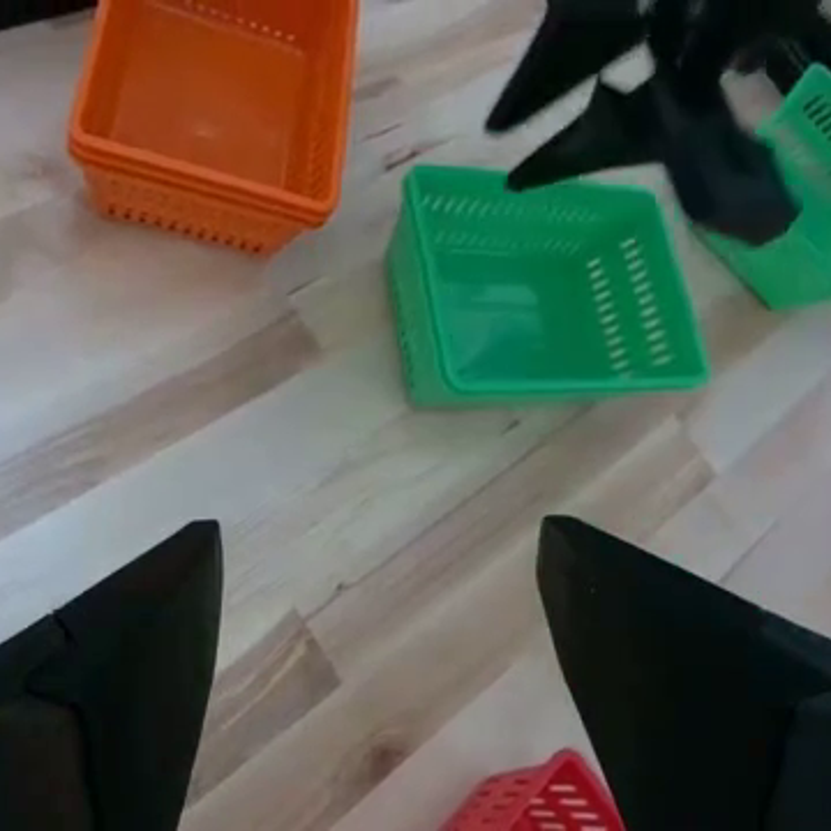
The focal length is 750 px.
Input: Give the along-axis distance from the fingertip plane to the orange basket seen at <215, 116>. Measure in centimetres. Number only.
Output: 32.0
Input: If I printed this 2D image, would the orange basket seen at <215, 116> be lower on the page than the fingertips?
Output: no
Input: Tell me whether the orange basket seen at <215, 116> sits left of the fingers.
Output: yes
